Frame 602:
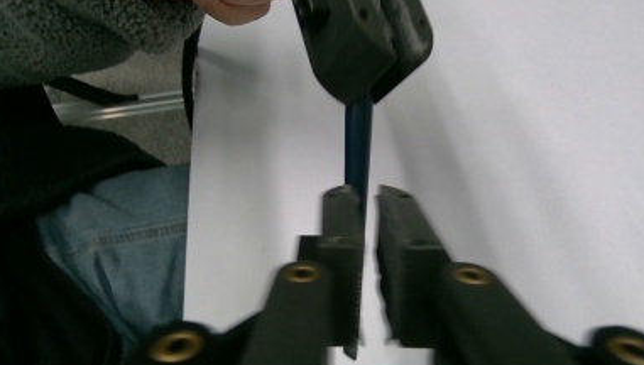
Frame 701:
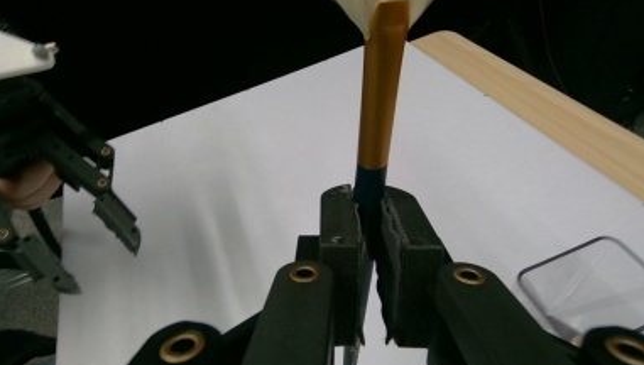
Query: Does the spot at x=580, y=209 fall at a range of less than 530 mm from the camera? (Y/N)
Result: Y
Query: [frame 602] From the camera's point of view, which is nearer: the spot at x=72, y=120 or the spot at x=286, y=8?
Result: the spot at x=286, y=8
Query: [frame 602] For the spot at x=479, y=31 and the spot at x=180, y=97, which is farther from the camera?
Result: the spot at x=180, y=97
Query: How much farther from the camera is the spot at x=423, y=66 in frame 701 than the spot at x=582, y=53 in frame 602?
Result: 228 mm
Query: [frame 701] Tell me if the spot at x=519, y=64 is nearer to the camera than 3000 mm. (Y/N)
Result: Y
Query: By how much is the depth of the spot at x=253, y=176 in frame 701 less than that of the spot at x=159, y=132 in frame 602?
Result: 772 mm
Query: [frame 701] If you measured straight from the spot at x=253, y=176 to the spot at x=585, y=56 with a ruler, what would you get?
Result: 1319 mm
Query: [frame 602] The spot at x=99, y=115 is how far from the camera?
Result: 1260 mm
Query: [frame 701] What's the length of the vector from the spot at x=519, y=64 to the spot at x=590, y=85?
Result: 240 mm
